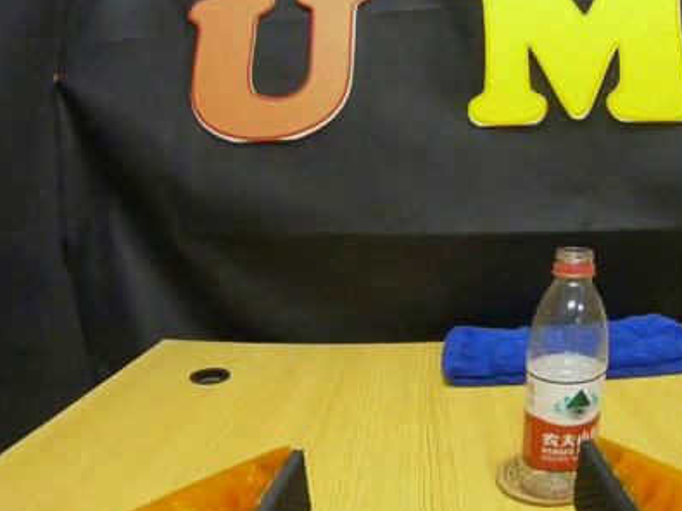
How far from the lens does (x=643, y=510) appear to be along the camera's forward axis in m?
0.10

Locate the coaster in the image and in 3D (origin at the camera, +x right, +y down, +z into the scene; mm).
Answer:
(530, 485), at (130, 194, 354)

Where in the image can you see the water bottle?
[565, 377]

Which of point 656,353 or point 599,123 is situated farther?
point 599,123

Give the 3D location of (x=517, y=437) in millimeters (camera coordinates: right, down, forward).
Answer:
(153, 191, 459)

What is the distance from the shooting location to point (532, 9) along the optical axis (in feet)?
2.09

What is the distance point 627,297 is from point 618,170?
0.660ft

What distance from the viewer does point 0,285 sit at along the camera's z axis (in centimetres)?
70.3

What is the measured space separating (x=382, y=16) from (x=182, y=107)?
32.9cm

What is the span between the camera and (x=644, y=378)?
1.745ft

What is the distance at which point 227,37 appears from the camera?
757mm

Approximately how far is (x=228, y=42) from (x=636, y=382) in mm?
753

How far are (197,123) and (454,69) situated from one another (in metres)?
0.38

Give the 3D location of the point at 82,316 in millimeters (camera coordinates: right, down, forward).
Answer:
(-421, 113, 818)

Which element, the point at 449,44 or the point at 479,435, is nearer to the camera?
the point at 479,435

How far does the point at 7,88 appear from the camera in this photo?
692 millimetres

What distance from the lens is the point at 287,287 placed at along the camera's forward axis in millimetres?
790

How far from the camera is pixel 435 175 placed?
702 mm

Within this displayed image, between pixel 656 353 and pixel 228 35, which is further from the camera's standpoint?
pixel 228 35
